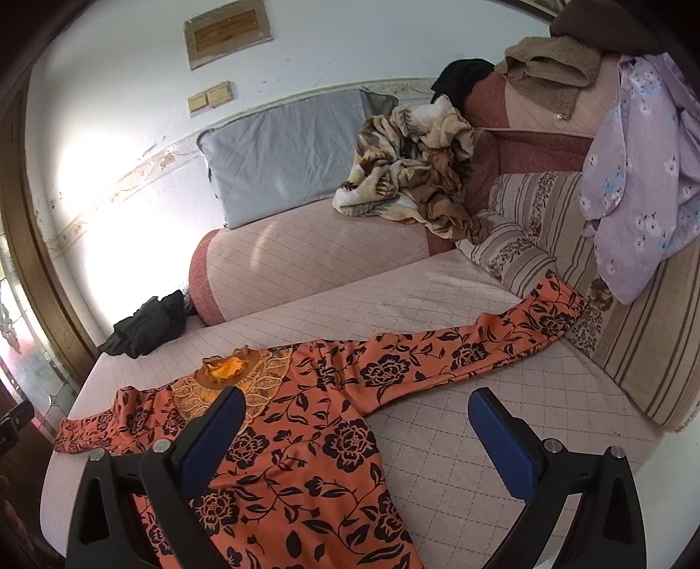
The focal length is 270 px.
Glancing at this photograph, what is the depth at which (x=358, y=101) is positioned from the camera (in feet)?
2.217

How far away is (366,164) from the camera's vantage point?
65.7 cm

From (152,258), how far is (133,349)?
0.441 metres

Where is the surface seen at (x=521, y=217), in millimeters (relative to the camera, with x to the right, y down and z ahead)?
(416, -226, 548)

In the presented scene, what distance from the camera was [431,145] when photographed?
1.973 feet

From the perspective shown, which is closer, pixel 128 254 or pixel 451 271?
pixel 451 271

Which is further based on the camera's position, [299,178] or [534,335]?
[299,178]

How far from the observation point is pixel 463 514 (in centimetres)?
19.8

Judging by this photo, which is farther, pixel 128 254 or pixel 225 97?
pixel 128 254

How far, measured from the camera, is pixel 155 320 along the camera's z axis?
604mm

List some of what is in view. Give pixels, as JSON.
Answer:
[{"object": "lilac floral cloth", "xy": [638, 175]}]

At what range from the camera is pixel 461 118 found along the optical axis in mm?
523

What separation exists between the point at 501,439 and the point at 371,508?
204 mm

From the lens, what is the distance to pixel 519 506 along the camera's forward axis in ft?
0.597

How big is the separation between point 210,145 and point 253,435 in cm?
82.1

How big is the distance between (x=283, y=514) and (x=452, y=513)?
0.174 meters

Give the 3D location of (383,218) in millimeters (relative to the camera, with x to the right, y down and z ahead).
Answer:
(80, -241, 695)

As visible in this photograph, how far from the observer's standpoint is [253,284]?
685mm
